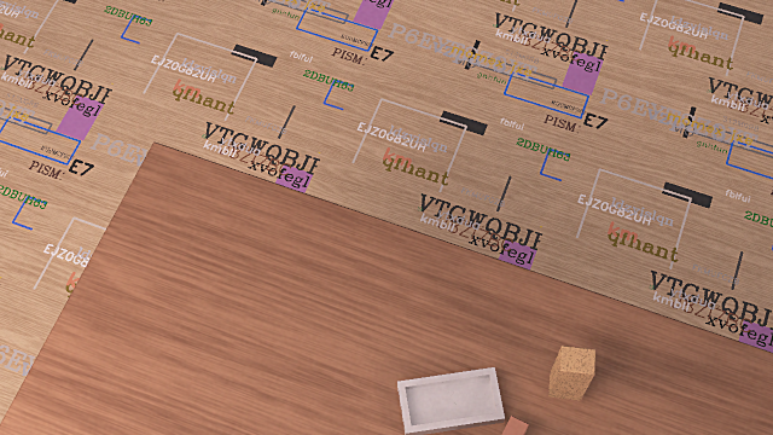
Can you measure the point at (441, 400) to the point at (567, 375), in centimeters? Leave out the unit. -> 13
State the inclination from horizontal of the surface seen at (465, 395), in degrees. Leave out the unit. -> 0
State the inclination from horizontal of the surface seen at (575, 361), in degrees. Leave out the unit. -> 0
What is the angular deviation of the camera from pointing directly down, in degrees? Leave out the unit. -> 26
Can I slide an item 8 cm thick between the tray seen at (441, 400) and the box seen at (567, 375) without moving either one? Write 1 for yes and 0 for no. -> 0
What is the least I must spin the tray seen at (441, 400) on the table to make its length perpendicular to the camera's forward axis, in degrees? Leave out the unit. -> 9
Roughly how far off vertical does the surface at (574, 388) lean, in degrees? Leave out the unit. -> 0
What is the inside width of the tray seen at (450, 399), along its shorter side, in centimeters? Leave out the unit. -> 4
